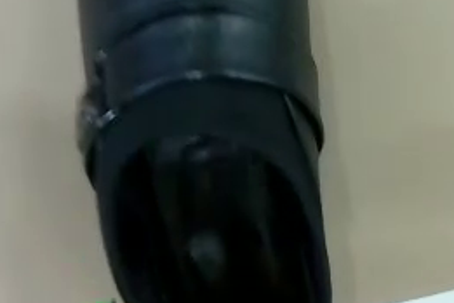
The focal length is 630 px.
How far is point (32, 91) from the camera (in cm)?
25.9
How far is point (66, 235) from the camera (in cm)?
27.7
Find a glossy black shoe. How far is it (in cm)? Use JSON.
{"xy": [200, 127], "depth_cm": 16.7}
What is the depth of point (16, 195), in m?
0.27
